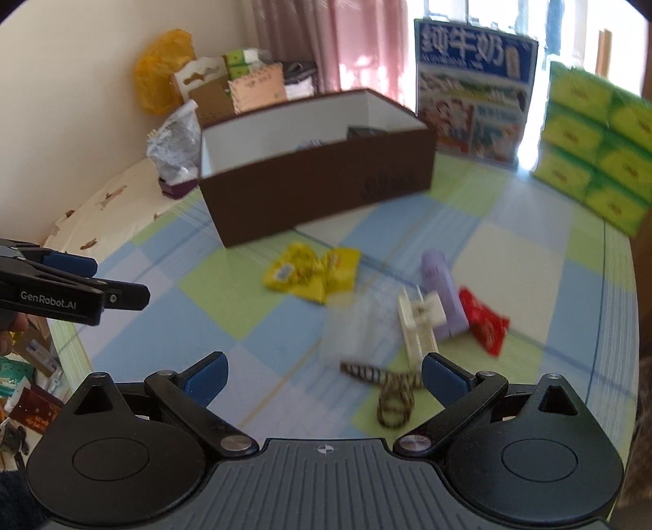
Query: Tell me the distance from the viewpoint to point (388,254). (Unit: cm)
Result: 38.1 centimetres
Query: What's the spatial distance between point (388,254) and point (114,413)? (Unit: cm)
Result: 35.7 centimetres
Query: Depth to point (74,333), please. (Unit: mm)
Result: 350 millimetres
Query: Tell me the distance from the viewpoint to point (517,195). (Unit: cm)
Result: 43.5 centimetres
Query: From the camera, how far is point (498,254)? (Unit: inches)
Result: 14.1 inches
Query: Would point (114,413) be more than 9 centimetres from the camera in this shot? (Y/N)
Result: N
